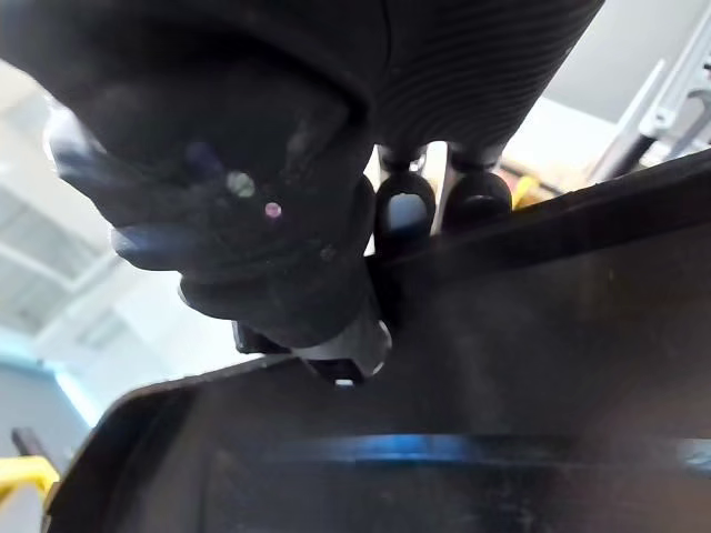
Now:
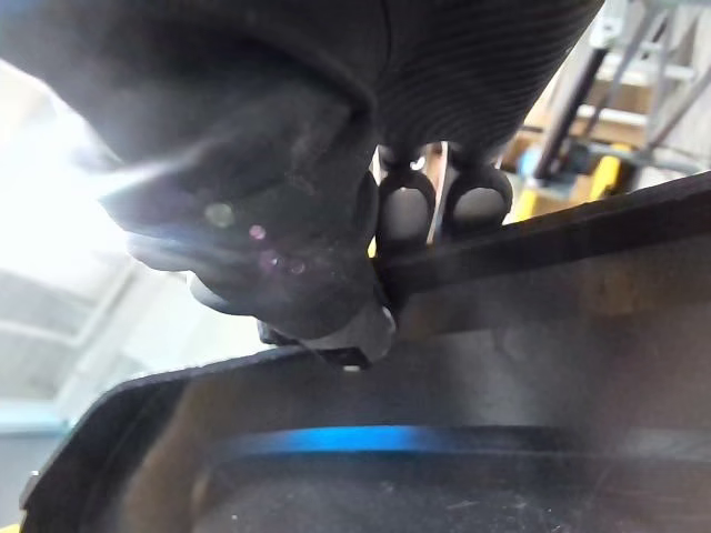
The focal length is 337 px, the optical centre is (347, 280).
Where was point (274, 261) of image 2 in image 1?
moved
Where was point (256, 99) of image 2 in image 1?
on the gripper
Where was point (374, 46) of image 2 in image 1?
on the gripper
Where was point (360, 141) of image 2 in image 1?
on the gripper
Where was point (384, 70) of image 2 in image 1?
on the gripper
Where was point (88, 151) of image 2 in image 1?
on the gripper
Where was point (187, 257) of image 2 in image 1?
on the gripper
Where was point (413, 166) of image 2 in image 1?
on the gripper
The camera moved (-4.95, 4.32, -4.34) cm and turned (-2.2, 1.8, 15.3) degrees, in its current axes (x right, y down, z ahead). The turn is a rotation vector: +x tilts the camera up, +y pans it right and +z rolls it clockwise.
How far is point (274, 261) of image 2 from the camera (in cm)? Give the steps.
In image 1: it moved, so can't triangulate
Depth by eye ≈ 6.8 cm
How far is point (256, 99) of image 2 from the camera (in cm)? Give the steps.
In image 1: it moves with the camera, so can't triangulate
Depth by eye ≈ 5.0 cm
